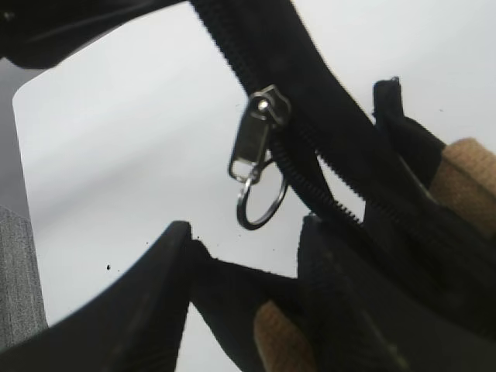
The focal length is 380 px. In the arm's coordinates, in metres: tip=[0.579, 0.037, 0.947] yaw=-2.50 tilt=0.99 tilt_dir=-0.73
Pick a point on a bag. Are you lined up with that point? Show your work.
Bag: pixel (391, 292)
Going straight down, the gripper lands at: (314, 331)
Gap right in the image ≈ 0.039 m
Gap up in the image ≈ -0.022 m, after correcting for the viewing angle (in raw pixels, the point is above the landing spot)
Image right, in the arm's axes = (cos(yaw), sin(yaw)) = (cos(-2.50), sin(-2.50)) = (-0.801, -0.598)
Image up, in the arm's axes = (-sin(yaw), cos(yaw)) = (0.598, -0.801)
Move = gap right × image right + gap up × image up = 0.039 × (-0.801, -0.598) + (-0.022) × (0.598, -0.801) = (-0.044, -0.006) m
Target = tip + move = (0.579, 0.037) + (-0.044, -0.006) = (0.535, 0.031) m
Length of the move = √((-0.044)² + (-0.006)²) = 0.044 m
Lined up (within 0.02 m)? 0.044 ≥ 0.02, so no
